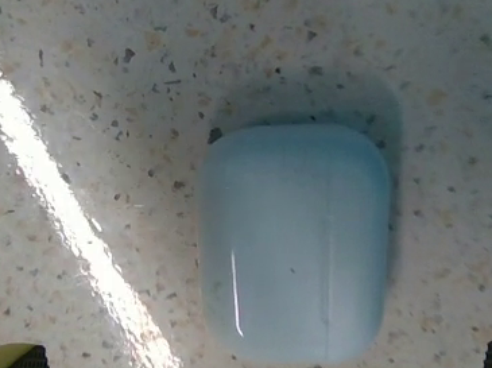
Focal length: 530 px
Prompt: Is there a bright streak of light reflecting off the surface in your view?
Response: Yes, on the left side.

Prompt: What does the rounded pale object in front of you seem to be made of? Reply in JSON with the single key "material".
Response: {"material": "plastic"}

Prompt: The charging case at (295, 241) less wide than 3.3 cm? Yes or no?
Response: No

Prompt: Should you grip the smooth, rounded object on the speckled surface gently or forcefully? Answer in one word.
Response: Gently

